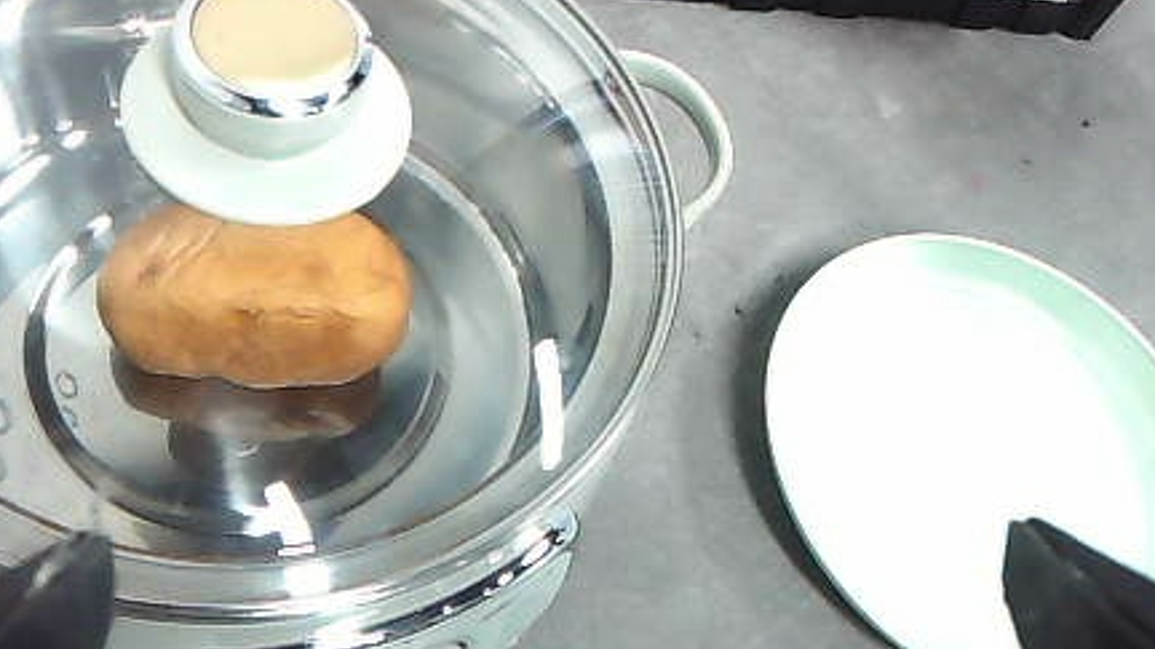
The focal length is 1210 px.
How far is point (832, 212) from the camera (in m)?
0.57
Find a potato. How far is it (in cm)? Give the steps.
Pixel: (207, 295)
Edges: (100, 291), (410, 305)
Span in pixels = sqrt((410 - 100)^2 + (305 - 291)^2) = 310 px
True span ≈ 9.2 cm
Distance from the camera = focal length * true span / span in pixels = 1210 * 9.2 / 310 = 35.9 cm
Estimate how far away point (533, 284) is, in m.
0.44
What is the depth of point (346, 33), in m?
0.29
